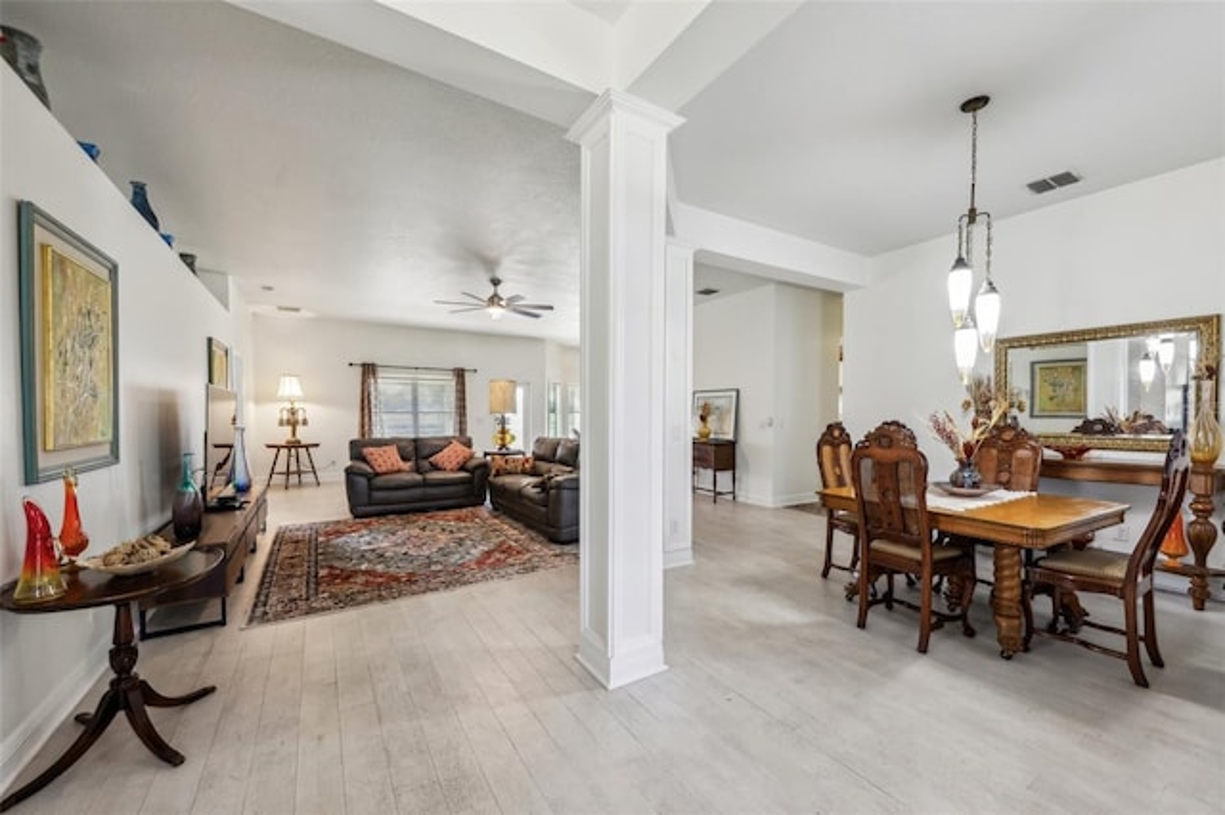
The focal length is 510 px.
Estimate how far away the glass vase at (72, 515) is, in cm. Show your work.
Endpoints: (63, 475), (80, 556)
Physical size ≈ 28.7 cm
Size in pixels = √((80 − 63)² + (556 − 475)²) = 83 px
Distance = focal length × physical size ÷ size in pixels = 510 × 28.7 ÷ 83 = 176.3 cm
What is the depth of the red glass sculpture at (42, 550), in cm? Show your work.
Endpoints: (31, 499), (22, 601)
Physical size ≈ 31.5 cm
Size in pixels = √((31 − 22)² + (601 − 499)²) = 102 px
Distance = focal length × physical size ÷ size in pixels = 510 × 31.5 ÷ 102 = 157.5 cm
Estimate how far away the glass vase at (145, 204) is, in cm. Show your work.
Endpoints: (136, 180), (155, 231)
Physical size ≈ 32.9 cm
Size in pixels = √((155 − 136)² + (231 − 180)²) = 54 px
Distance = focal length × physical size ÷ size in pixels = 510 × 32.9 ÷ 54 = 310.7 cm
